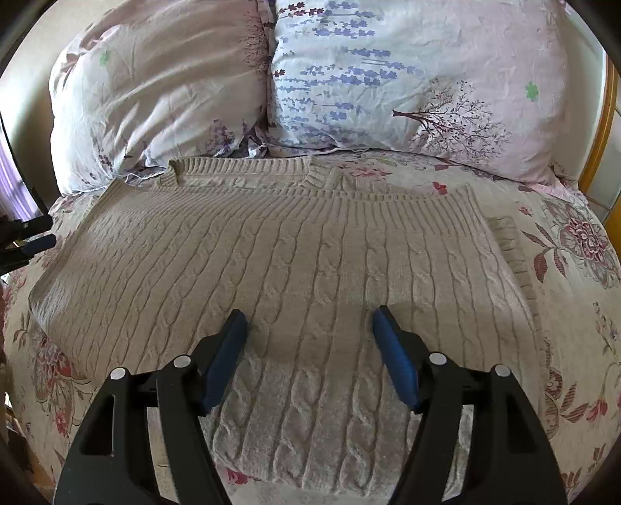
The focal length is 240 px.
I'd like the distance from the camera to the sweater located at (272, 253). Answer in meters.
about 0.144 meters
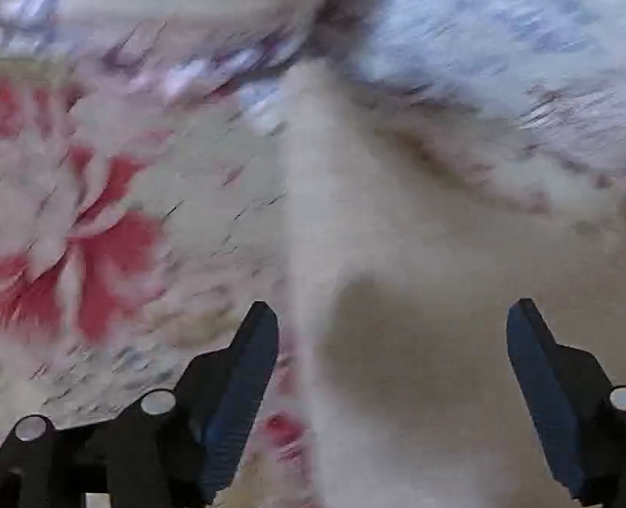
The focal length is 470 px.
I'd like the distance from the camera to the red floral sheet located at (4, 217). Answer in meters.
about 0.145 meters
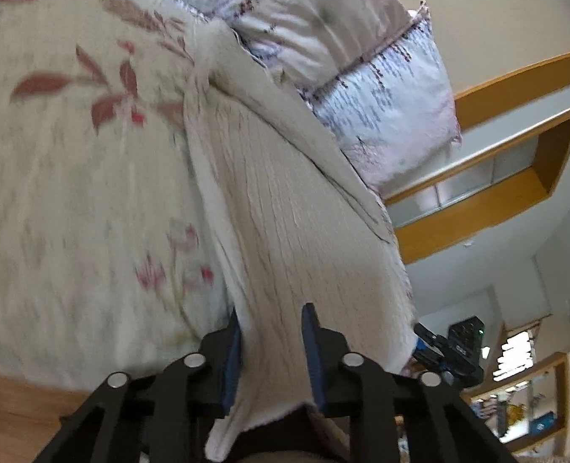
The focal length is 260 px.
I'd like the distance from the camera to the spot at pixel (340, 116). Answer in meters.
about 0.520 meters
